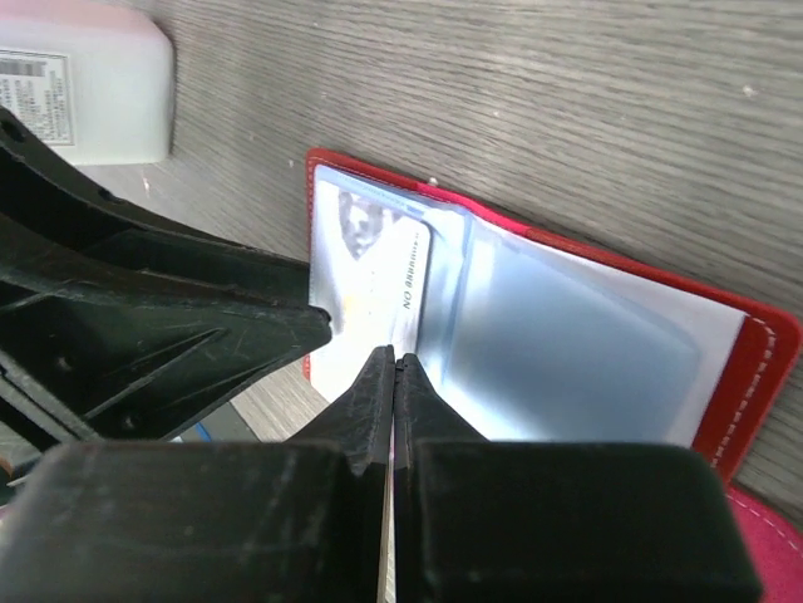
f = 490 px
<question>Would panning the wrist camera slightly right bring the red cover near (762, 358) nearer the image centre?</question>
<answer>yes</answer>
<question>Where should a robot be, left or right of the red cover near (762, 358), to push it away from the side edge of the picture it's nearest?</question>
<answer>right</answer>
